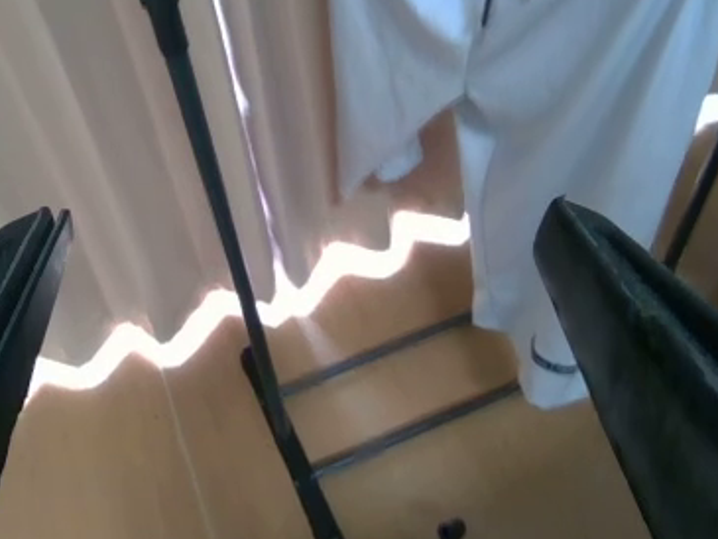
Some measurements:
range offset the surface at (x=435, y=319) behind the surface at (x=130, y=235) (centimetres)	27
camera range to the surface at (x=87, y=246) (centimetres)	96
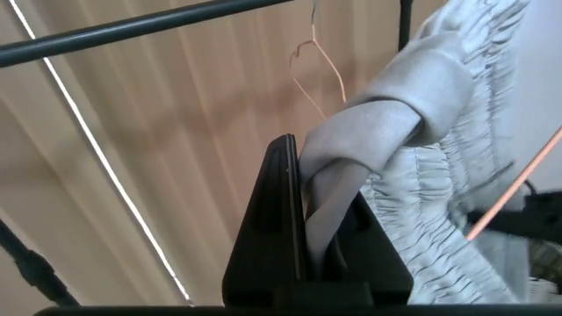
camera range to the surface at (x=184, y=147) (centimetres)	73
